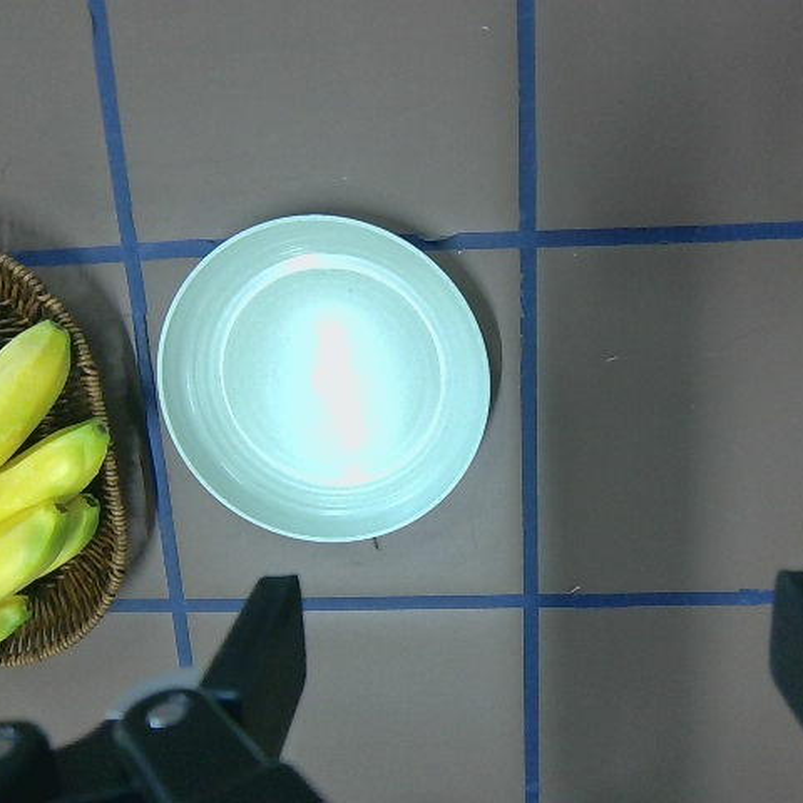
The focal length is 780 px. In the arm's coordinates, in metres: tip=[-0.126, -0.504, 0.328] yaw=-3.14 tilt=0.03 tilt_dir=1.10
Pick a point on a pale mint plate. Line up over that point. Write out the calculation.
Pale mint plate: pixel (323, 367)
Spot straight below the gripper: (517, 341)
Offset right in the picture: about -0.118 m
Offset up in the picture: about -0.013 m
Picture right, in the arm's axes = (cos(yaw), sin(yaw)) = (cos(-3.14), sin(-3.14)) = (-1.000, -0.002)
Picture up, in the arm's axes = (-sin(yaw), cos(yaw)) = (0.002, -1.000)
Move = offset right * picture right + offset up * picture up = -0.118 * (-1.000, -0.002) + (-0.013) * (0.002, -1.000) = (0.118, 0.013) m
Target = tip + move = (-0.126, -0.504) + (0.118, 0.013) = (-0.008, -0.491) m
Length of the move = sqrt(0.118^2 + 0.013^2) = 0.119 m
Lined up to begin with (within 0.02 m)? 0.119 >= 0.02, so no
